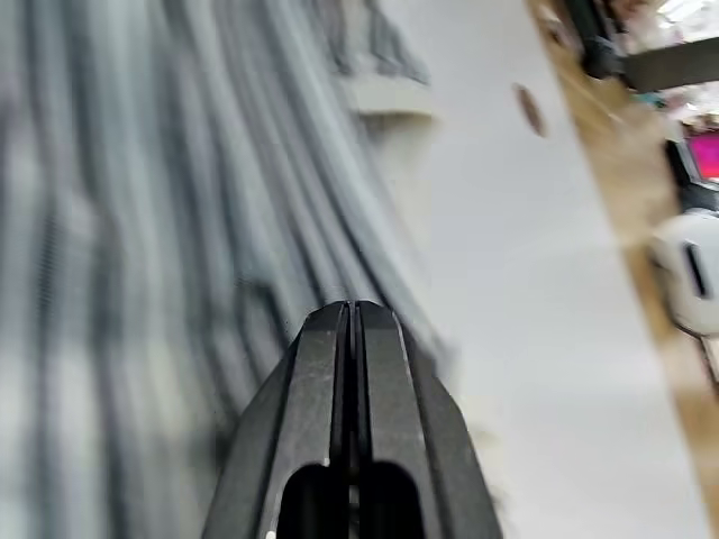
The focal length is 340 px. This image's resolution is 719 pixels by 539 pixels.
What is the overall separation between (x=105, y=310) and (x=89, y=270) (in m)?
0.011

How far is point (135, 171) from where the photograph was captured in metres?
0.094

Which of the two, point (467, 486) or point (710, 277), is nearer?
point (467, 486)

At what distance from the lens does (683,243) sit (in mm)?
433

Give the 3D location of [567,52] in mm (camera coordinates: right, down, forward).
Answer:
(300, -338, 484)

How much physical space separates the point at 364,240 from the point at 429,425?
84mm

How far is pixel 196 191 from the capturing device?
10.2 cm

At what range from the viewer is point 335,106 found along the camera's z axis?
0.144 metres

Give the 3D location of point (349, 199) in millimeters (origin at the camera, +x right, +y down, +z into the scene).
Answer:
(-3, -35, 134)

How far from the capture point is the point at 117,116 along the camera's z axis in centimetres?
9.5

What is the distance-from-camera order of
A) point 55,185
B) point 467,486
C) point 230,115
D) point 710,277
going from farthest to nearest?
point 710,277
point 230,115
point 55,185
point 467,486

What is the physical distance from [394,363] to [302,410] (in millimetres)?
20

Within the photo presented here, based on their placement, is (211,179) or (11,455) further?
(211,179)

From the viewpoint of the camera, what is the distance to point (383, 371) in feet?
0.218

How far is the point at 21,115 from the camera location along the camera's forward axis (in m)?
0.082

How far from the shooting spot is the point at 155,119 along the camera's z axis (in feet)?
0.331

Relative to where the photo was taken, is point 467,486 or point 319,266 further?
point 319,266

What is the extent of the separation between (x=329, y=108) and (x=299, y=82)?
0.049 ft

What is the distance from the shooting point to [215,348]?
0.304ft

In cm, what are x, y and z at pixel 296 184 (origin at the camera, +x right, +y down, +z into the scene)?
(-2.2, -3.7, 12.1)

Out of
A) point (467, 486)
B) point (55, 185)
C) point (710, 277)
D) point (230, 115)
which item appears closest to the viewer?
point (467, 486)
